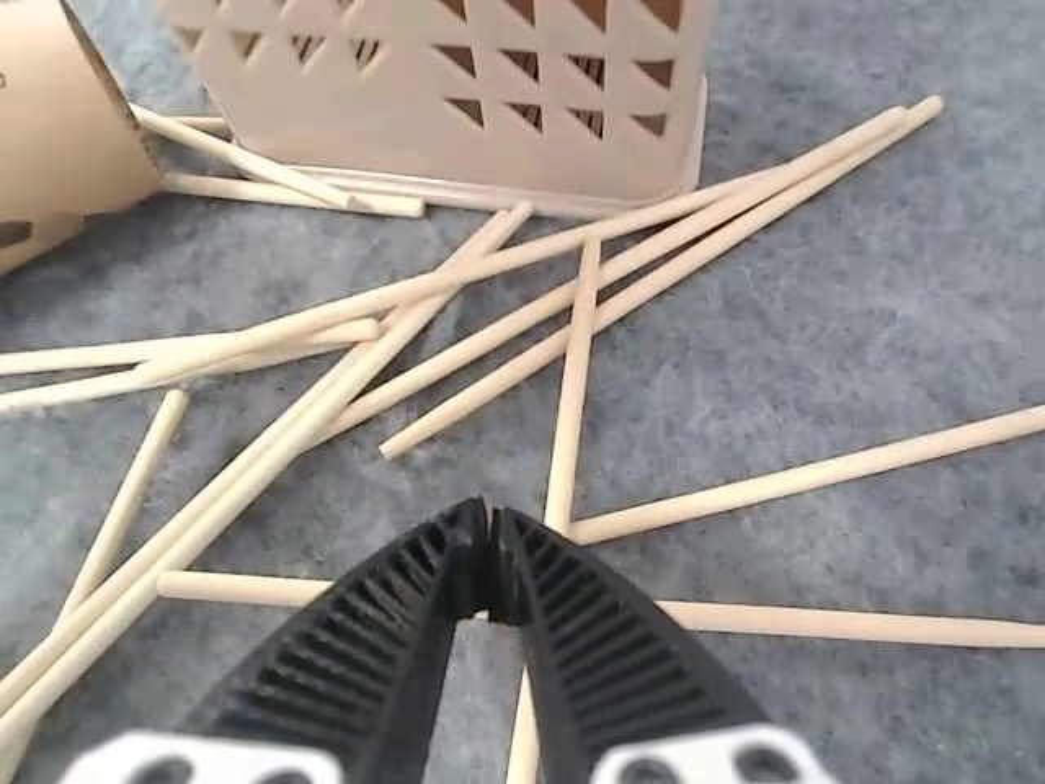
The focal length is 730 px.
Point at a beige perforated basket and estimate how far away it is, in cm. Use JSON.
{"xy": [564, 105], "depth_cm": 18.5}
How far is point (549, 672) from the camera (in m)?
0.091
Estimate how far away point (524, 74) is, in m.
0.178
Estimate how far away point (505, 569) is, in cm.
12.0
